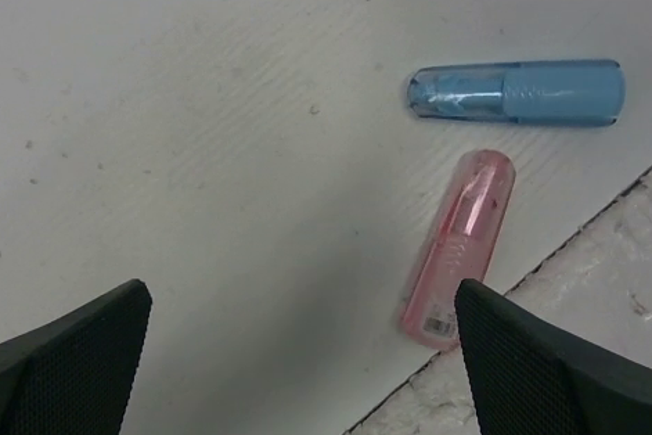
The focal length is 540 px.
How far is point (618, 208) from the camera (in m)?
0.226
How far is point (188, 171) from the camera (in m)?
0.229
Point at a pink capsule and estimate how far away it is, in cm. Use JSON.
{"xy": [478, 194], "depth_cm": 22.3}
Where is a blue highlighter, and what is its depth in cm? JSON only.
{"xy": [580, 92], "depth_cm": 21.1}
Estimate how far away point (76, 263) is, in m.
0.233
